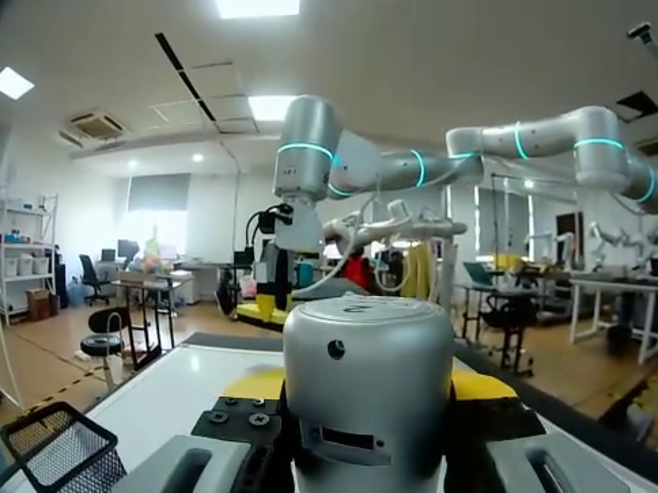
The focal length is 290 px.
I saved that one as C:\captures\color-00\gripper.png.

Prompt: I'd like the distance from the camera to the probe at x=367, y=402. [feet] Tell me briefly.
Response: It's about 0.2 feet away.

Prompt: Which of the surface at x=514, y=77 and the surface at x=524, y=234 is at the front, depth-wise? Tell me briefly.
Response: It's the surface at x=514, y=77.

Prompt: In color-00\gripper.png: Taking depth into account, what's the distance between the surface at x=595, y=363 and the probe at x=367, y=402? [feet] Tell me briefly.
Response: About 9.8 feet apart.

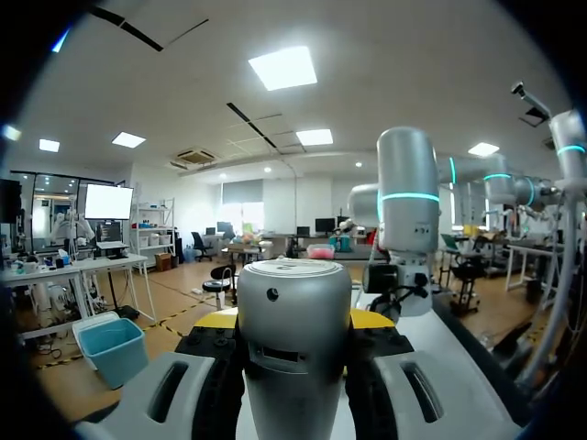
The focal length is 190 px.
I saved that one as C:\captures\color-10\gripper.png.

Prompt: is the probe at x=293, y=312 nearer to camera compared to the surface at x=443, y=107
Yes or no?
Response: yes

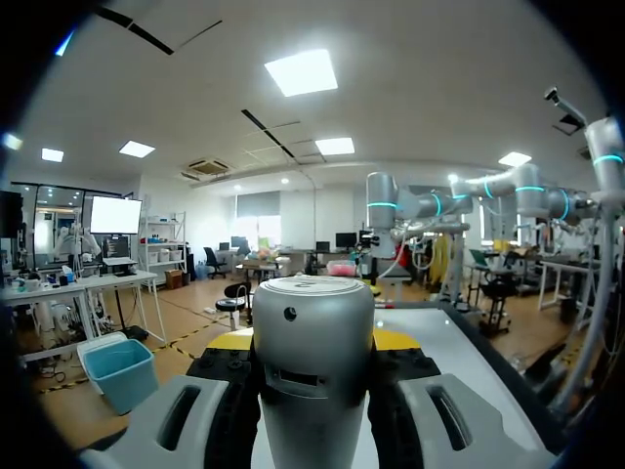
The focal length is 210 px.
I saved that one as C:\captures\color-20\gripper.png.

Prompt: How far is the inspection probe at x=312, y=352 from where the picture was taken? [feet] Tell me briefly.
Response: The depth is 0.2 feet.

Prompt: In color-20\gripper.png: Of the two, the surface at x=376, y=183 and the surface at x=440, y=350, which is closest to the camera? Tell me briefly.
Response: The surface at x=440, y=350, I think.

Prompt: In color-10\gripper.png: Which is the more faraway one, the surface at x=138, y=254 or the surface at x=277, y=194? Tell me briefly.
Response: the surface at x=277, y=194

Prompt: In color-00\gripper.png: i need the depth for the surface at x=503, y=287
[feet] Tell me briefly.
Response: Its depth is about 6.5 feet.

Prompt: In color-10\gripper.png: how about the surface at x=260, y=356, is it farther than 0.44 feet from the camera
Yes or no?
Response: no

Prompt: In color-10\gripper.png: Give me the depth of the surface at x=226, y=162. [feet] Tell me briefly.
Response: Its depth is about 14.6 feet.

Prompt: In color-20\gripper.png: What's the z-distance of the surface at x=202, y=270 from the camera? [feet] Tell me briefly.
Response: 15.5 feet, roughly.

